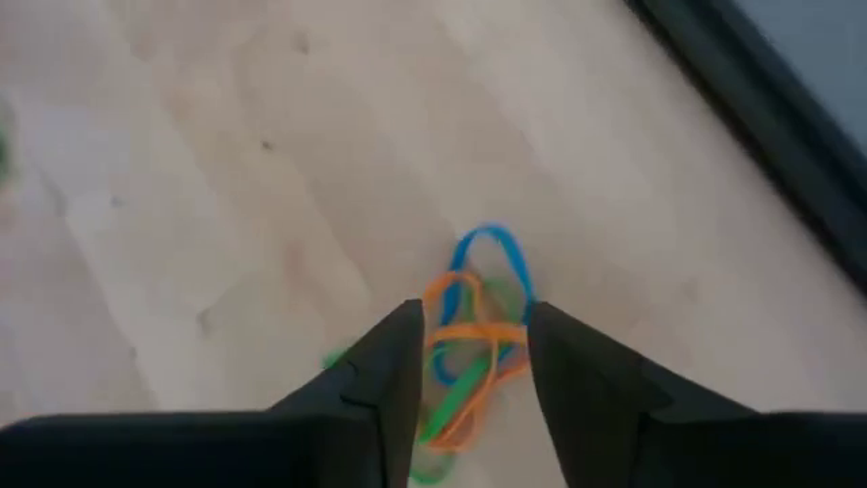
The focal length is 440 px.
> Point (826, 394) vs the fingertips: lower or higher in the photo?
lower
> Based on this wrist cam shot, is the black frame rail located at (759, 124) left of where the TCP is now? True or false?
false
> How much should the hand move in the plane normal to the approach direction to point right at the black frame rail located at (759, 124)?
10.4 cm to the right, 4.2 cm up
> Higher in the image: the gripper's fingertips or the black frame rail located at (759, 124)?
the black frame rail located at (759, 124)
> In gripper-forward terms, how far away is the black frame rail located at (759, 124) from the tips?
6.3 cm
